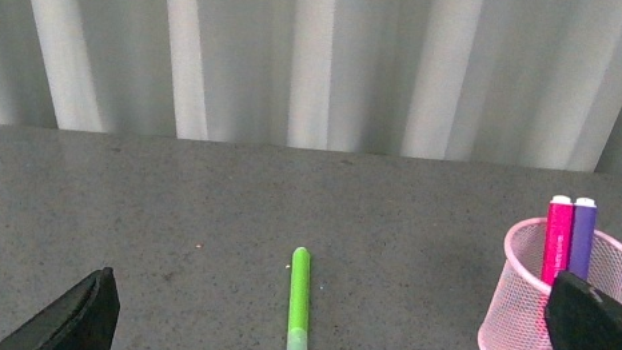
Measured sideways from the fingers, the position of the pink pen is 175 millimeters right.
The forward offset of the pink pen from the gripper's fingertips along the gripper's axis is 208 millimeters.
